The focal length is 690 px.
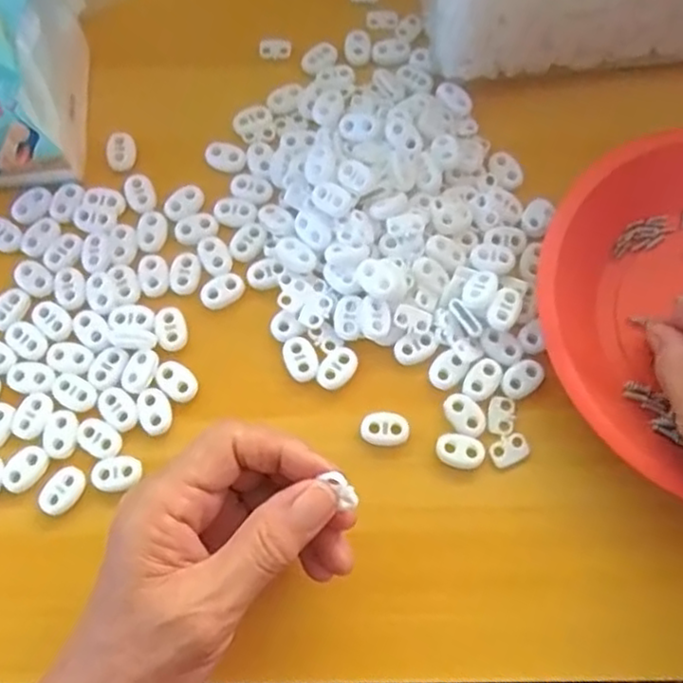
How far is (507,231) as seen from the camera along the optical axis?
36.0cm

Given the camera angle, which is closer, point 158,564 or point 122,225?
point 158,564

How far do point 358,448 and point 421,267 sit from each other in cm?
9.3

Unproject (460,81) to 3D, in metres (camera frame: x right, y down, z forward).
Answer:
(0.065, -0.142, 0.379)

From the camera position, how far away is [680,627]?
304 millimetres

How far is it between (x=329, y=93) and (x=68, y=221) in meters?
0.155

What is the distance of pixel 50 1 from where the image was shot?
349 millimetres

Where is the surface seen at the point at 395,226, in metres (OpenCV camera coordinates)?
(0.027, -0.058, 0.347)

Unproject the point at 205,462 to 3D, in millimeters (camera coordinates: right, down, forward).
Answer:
(-51, 45, 259)

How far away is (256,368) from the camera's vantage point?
1.108 feet

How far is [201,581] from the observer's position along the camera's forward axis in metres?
0.245

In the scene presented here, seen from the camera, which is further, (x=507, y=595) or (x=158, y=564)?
(x=507, y=595)

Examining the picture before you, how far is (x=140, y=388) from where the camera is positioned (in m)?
0.332

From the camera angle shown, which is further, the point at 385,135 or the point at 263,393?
the point at 385,135

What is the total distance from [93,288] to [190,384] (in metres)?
0.071

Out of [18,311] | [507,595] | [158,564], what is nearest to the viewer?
[158,564]

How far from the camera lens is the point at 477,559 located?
0.317 metres

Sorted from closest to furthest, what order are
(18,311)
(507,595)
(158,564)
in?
(158,564) < (507,595) < (18,311)

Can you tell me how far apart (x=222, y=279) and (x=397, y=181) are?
10.2cm

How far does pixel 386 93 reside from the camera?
0.390 metres

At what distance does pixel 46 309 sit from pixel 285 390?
12.5 cm

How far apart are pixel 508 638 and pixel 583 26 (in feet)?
0.975

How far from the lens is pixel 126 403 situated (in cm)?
32.9
